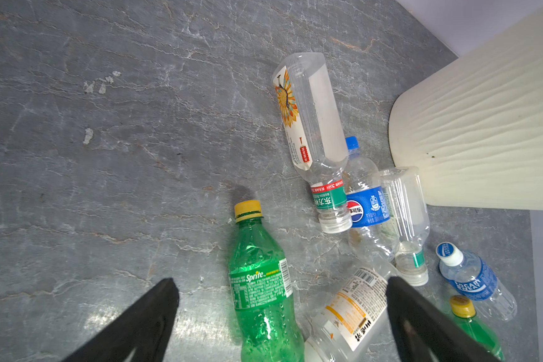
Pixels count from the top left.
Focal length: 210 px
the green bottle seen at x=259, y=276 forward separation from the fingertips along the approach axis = 7.5 cm
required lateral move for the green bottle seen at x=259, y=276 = left
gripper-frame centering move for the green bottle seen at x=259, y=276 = left by 1.5 cm / down by 8.3 cm
